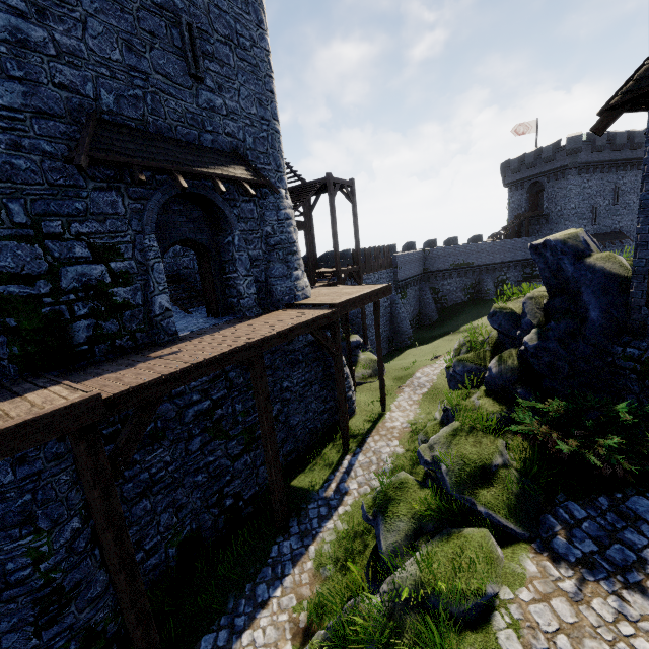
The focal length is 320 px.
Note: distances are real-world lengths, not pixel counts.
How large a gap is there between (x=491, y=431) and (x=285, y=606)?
646cm

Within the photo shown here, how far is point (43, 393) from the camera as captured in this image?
223 inches

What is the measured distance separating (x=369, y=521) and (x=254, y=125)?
43.5ft

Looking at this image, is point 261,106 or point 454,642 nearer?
point 454,642

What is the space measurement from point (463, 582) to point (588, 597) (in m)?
1.76

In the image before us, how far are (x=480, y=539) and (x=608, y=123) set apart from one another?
9385mm

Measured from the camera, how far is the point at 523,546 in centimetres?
585

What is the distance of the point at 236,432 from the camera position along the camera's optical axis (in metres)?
10.6

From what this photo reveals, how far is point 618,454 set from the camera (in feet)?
20.5

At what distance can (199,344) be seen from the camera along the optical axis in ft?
27.9

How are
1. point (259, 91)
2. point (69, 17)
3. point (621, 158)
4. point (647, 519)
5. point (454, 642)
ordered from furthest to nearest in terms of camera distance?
point (621, 158), point (259, 91), point (69, 17), point (647, 519), point (454, 642)

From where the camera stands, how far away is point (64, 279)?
24.2 ft

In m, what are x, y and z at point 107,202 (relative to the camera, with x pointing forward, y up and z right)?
(8.05, 3.03, -5.37)

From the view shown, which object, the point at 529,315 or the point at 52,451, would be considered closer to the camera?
the point at 52,451

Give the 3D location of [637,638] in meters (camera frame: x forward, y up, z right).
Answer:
(4.32, -4.17, 4.16)

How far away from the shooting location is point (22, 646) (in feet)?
19.6

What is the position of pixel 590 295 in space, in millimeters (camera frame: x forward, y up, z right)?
(8648, 770, 7094)

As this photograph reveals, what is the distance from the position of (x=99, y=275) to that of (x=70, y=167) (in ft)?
8.03

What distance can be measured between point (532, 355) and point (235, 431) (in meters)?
9.06

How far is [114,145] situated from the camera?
7715 mm

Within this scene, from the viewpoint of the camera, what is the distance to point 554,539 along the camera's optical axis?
578cm

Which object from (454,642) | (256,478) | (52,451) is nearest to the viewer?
(454,642)
